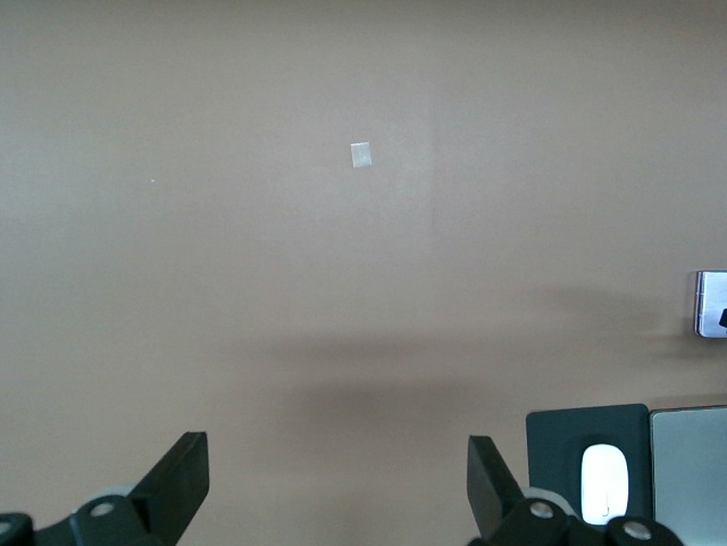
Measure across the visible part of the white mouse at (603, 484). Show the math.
Real size ≈ 6.1 cm
Opposite edges: (581, 484), (628, 484)
Apparent size = 628 - 581 = 47 px
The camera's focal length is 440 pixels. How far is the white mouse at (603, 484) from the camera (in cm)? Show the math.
Depth = focal length · real size / apparent size = 440 · 6.1 / 47 = 57.1 cm
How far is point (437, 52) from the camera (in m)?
0.548
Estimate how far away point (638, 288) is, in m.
0.567
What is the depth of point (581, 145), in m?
0.552
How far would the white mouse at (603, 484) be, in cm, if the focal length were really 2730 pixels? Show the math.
Depth = focal length · real size / apparent size = 2730 · 6.1 / 47 = 354.3 cm
